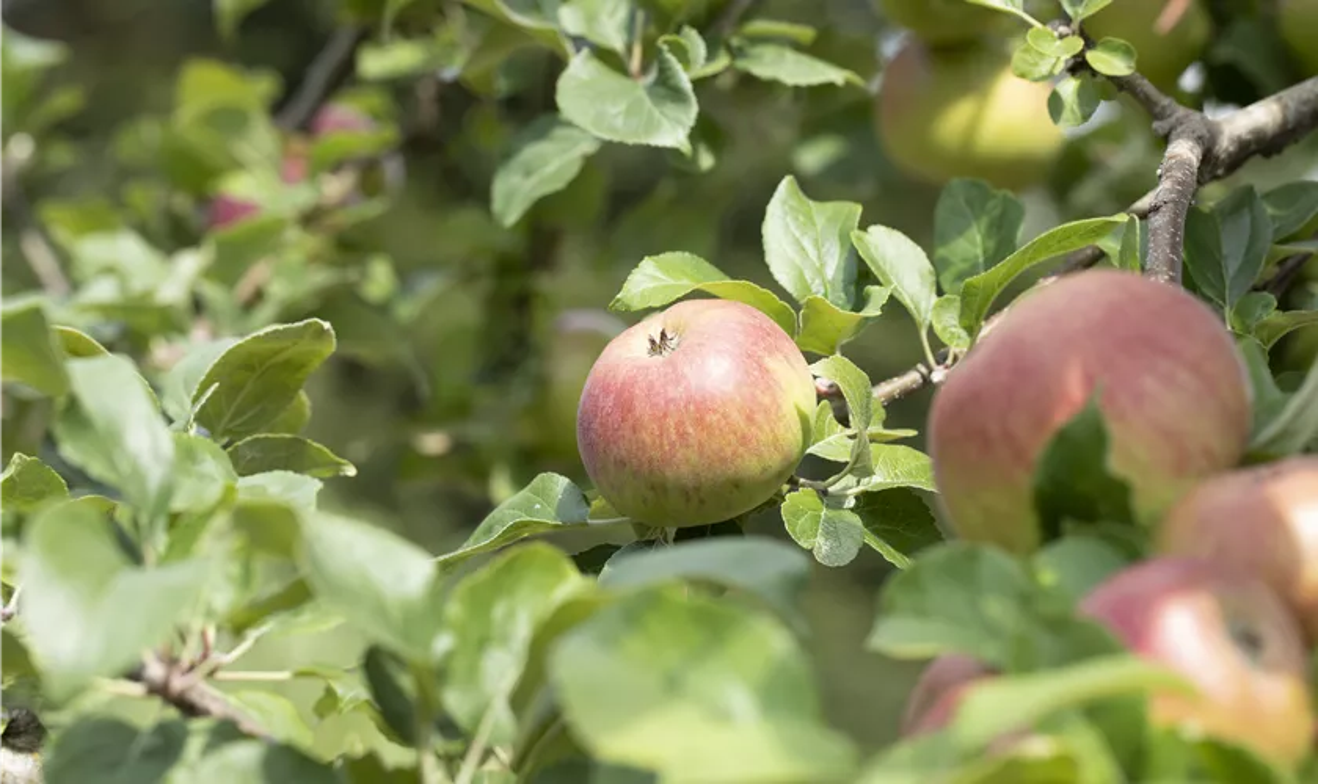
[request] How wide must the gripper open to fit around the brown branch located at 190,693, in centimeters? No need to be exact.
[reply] Best guess: 1 centimeter.
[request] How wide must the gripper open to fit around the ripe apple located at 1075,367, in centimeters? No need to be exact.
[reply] Best guess: 7 centimeters.
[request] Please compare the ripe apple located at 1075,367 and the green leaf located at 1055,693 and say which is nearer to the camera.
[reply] The green leaf is closer to the camera.
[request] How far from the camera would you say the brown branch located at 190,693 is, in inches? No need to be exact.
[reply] Its depth is about 20 inches.
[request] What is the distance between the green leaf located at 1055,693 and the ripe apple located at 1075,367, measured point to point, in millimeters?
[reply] Just about 114 millimeters.
